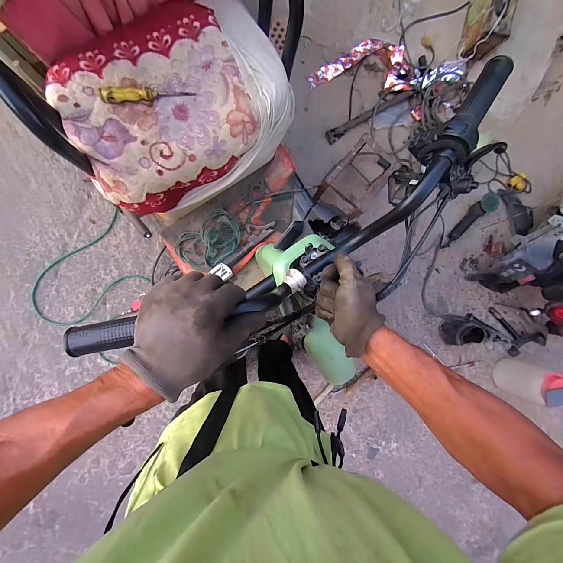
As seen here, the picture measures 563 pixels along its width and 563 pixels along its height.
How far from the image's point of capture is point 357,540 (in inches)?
7.82

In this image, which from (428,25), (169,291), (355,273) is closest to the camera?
(169,291)

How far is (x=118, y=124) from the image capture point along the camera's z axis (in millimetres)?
622

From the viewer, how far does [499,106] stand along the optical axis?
61.31 inches

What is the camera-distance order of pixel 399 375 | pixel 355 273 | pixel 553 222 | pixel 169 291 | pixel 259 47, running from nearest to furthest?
1. pixel 169 291
2. pixel 399 375
3. pixel 355 273
4. pixel 259 47
5. pixel 553 222

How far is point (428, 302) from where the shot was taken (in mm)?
1438

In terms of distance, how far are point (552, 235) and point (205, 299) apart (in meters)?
1.542

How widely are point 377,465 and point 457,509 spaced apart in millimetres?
533

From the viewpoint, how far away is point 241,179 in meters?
1.021

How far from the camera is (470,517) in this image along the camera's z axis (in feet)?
4.808

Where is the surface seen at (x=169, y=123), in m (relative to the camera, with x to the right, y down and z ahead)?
(-0.267, -0.376, 0.637)

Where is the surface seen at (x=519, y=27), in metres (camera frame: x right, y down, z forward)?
(1.339, -1.429, 1.513)

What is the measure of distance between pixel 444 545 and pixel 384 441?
4.584ft

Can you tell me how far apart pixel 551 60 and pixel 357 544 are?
2398 millimetres

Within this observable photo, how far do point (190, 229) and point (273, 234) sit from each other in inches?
12.56

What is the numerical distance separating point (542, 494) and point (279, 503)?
23.3cm

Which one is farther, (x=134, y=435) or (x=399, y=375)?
(x=134, y=435)

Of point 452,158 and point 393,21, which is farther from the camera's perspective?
point 393,21

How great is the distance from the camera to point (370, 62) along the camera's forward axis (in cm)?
141.2

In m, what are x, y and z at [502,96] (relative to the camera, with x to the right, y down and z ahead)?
(1.274, -1.069, 1.550)

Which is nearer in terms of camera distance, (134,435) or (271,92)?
(271,92)

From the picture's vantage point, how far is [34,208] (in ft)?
4.076

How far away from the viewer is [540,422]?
1575 millimetres
